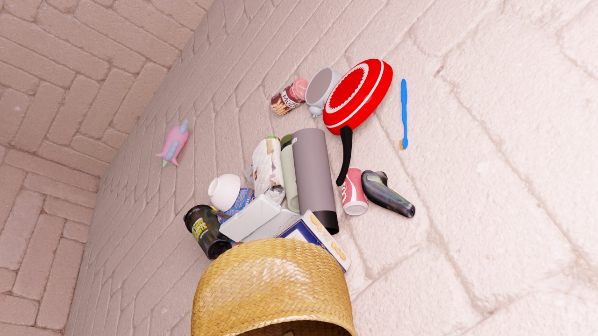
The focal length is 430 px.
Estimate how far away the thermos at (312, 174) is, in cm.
98.5
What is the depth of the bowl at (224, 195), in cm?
128.9
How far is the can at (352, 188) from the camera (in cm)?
92.8
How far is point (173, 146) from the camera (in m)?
1.98
